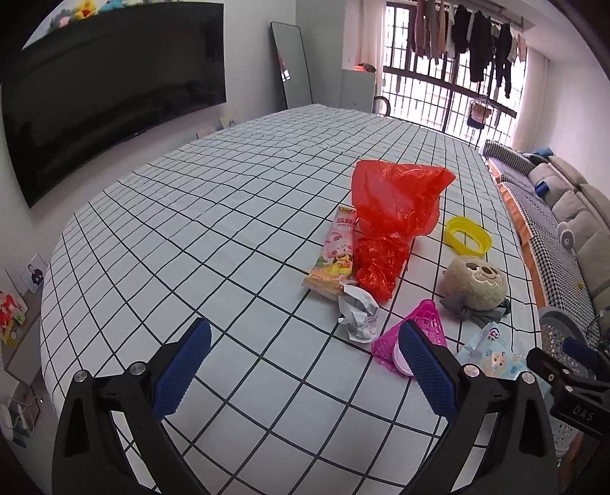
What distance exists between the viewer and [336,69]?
1.710 meters

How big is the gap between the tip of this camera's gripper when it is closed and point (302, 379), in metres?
0.067

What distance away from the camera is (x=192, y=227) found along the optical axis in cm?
28.3

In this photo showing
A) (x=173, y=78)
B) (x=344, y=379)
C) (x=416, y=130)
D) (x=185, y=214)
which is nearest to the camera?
(x=344, y=379)

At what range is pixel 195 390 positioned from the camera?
14.6 cm

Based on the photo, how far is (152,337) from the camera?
17.3 cm

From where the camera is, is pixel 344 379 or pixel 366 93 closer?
pixel 344 379

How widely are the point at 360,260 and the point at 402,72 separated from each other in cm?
397.0

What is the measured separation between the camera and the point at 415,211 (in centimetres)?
20.6

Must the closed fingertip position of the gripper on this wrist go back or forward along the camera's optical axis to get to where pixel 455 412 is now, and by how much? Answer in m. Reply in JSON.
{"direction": "back", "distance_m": 0.081}

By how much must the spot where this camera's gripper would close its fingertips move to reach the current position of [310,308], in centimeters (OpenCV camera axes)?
(0.5, 1.4, 7.5)

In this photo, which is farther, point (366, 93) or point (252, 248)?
point (366, 93)

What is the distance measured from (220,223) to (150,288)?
12.3 centimetres

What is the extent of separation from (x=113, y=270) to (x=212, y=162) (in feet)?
1.010

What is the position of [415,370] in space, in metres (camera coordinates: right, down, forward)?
(0.050, 0.052, 0.088)

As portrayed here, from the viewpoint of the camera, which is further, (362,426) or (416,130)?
(416,130)

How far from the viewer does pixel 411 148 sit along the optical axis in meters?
0.554

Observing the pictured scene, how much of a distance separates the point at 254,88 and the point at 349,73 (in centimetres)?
92.0

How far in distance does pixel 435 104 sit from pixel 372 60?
1203 millimetres

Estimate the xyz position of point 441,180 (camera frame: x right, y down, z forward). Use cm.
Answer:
(12.9, -7.1, 18.7)

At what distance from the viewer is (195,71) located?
98.9 cm

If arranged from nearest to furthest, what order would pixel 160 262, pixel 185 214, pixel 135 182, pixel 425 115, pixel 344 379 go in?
pixel 344 379 < pixel 160 262 < pixel 185 214 < pixel 135 182 < pixel 425 115

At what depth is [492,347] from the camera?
13.3cm

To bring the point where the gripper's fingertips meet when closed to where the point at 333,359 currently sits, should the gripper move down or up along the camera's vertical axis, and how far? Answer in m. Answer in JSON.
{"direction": "down", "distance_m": 0.048}

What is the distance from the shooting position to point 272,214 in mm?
304

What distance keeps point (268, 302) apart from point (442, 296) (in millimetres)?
179

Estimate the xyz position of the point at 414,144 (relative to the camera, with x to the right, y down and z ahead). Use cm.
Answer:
(33.1, -33.3, 59.4)
